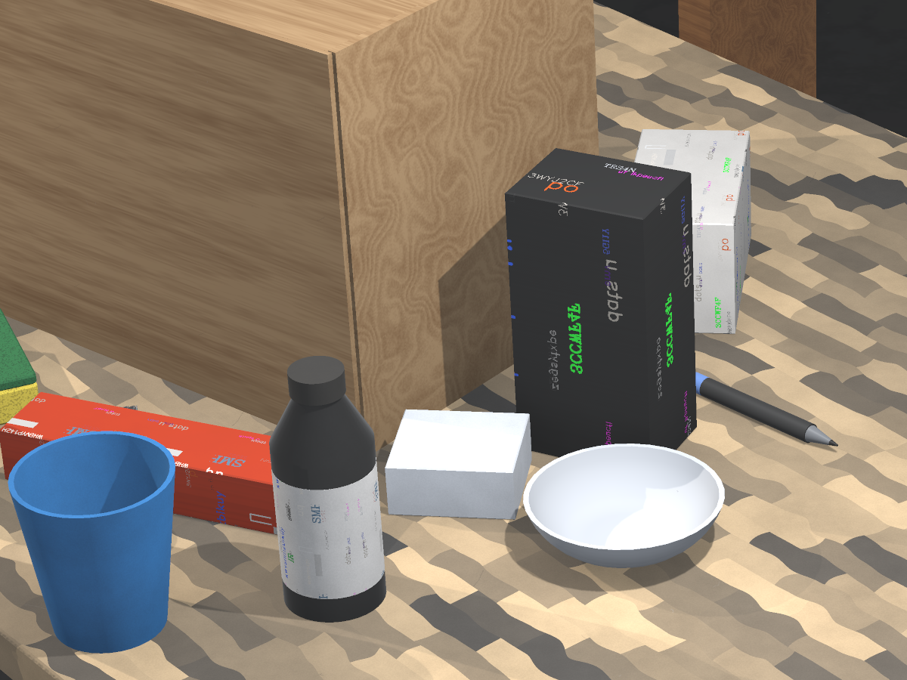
how long is the thing, the cup
A rough figure will do. Tell me briefly.
Answer:
The longest side of the cup is approximately 0.1 m.
Before the grasp: does the cup fit within a 0.06 m grip aperture? Write 1 for yes and 0 for no.
Answer:
0
So how far away from us is the cup in this picture? A rough figure will do. Tell me briefly.
Answer:
The cup is at a depth of 1.7 m.
